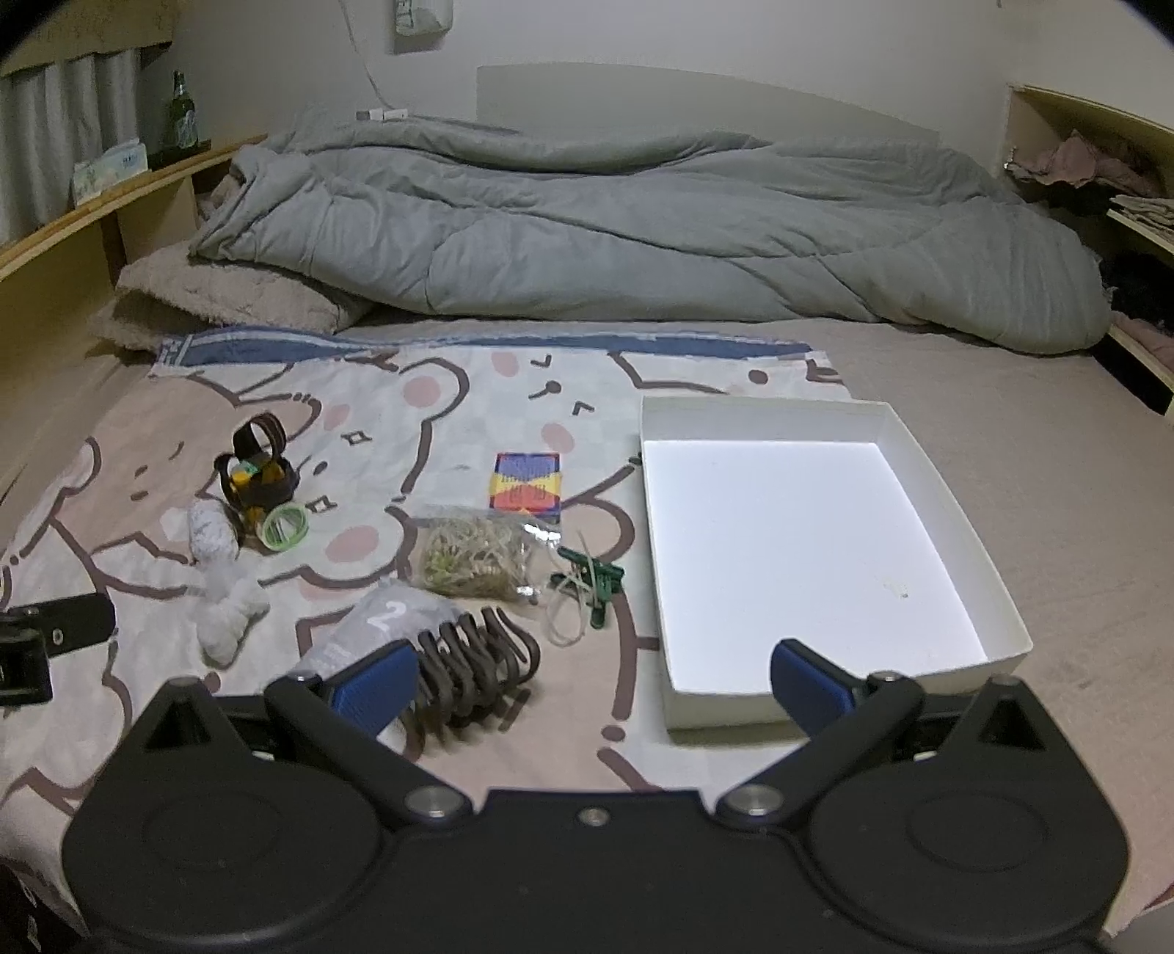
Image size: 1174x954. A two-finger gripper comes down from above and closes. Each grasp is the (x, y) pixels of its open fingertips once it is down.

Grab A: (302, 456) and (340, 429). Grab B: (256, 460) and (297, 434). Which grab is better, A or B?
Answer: B

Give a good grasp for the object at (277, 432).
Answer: [[256, 459], [294, 434]]

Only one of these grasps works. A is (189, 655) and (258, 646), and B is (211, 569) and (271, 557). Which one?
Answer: A

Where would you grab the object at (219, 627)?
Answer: [[192, 618], [280, 570]]

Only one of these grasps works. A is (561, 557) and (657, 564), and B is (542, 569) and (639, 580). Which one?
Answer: B

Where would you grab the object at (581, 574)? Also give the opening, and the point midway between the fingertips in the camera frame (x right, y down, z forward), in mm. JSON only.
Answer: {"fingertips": [[569, 602], [619, 557]], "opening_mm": 56, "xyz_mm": [-3, 52, 399]}

